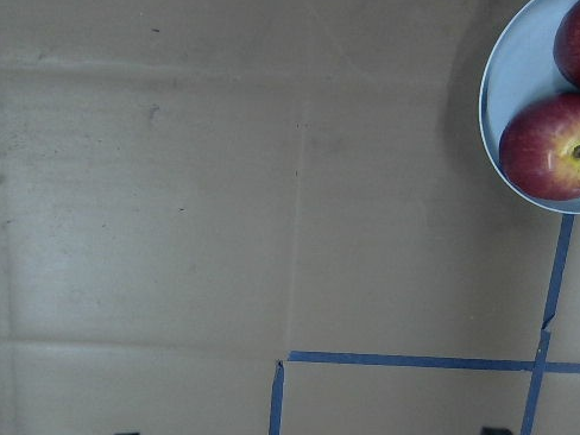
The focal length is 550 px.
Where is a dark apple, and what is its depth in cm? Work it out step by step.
Pixel: (561, 144)
Opposite edges: (560, 94), (560, 200)
Apparent size = 200 - 94 = 106 px
Physical size ≈ 7.6 cm
Depth = focal length × physical size / apparent size = 550 × 7.6 / 106 = 39.4 cm
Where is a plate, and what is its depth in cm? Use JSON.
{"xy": [521, 75], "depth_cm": 43.1}
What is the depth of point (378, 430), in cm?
51.9
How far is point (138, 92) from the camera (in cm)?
43.7
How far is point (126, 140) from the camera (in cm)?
44.6
